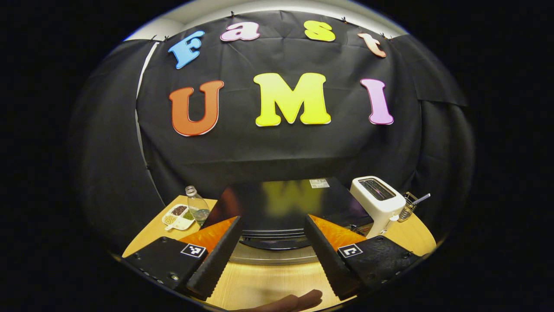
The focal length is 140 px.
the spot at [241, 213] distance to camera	246 millimetres
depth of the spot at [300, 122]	571 millimetres
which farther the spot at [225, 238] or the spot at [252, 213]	the spot at [252, 213]
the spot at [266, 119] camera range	571 millimetres
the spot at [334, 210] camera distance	232 millimetres
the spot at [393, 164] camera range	571 millimetres
